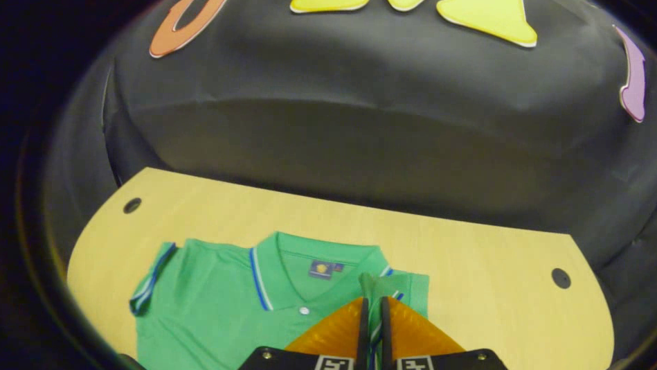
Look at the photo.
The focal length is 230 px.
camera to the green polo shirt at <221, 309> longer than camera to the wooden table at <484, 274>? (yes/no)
no
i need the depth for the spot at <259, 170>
15.0 in
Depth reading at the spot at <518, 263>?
9.2 in
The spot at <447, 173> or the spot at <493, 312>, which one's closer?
the spot at <493, 312>
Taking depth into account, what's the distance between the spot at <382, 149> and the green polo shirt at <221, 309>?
12.0 in
